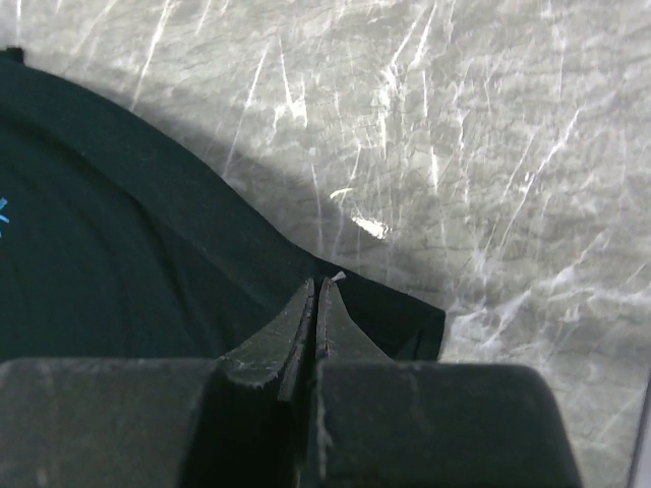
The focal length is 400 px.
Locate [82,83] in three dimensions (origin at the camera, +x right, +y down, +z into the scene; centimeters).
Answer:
(-22.5, -14.2, 35.5)

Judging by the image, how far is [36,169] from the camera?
353 millimetres

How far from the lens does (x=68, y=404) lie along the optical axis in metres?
0.03

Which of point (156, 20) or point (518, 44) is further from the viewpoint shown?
point (156, 20)

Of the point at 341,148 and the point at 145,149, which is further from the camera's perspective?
the point at 145,149

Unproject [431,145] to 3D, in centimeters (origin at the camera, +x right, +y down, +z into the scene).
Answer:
(5.4, -5.3, 22.0)

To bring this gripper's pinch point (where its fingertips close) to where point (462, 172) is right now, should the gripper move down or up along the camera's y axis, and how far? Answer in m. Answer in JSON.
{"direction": "up", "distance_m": 0.055}

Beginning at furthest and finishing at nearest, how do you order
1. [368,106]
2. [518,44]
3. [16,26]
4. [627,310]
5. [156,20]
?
1. [16,26]
2. [156,20]
3. [368,106]
4. [518,44]
5. [627,310]

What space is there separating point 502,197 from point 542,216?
0.068 ft

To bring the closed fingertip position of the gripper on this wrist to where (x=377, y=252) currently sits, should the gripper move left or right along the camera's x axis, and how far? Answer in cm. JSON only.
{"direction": "right", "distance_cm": 3.1}

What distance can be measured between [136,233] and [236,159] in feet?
0.33

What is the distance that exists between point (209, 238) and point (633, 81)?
0.25 meters

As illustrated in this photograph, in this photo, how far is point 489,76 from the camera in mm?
209

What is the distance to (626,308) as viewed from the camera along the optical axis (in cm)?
17.9

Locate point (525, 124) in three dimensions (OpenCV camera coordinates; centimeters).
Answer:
(9.7, -5.9, 20.1)

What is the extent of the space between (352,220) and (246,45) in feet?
0.49

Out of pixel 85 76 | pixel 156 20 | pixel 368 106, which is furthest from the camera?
pixel 85 76

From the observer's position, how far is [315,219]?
248 mm

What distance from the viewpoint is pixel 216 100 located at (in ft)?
0.94

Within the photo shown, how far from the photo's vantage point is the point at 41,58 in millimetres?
385

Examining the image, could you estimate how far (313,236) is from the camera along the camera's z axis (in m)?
0.25

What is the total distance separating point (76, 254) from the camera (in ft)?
1.11

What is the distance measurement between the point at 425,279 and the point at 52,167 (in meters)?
0.33

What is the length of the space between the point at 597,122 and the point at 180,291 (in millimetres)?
272

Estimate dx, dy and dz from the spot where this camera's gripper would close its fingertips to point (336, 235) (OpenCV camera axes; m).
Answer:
(0.007, -0.022, 0.093)

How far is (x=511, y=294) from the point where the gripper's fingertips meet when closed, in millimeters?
107
